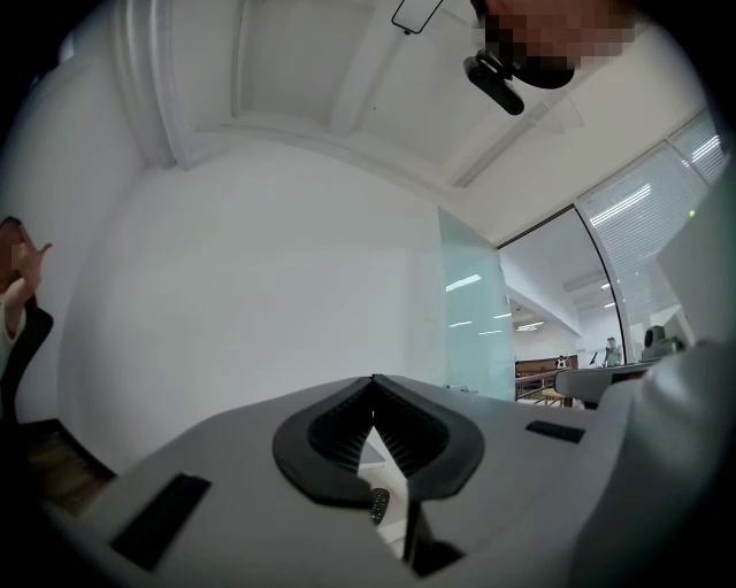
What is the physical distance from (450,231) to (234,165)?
165.3 centimetres

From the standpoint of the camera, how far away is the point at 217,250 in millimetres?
690

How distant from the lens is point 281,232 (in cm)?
84.2

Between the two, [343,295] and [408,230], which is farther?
[408,230]

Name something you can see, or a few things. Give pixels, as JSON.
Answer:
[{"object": "remote", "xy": [378, 505]}]

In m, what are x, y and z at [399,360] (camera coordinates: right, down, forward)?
(0.164, 0.361, 0.888)

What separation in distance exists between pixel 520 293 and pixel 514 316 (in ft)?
18.399

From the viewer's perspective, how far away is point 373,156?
1581 millimetres

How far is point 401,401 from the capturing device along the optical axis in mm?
70

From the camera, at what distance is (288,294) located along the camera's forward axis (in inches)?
30.45

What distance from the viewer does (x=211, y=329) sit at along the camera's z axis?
598 mm

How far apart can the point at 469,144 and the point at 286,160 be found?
207.5 cm

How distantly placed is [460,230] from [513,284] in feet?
4.786

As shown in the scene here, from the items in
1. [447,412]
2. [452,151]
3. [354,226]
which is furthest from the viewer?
[452,151]

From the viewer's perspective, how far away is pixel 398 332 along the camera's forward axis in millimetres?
932

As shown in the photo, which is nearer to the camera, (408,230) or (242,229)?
(242,229)

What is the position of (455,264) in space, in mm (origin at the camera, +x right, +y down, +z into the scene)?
(647, -211, 1204)

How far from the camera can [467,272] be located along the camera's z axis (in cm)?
123.4
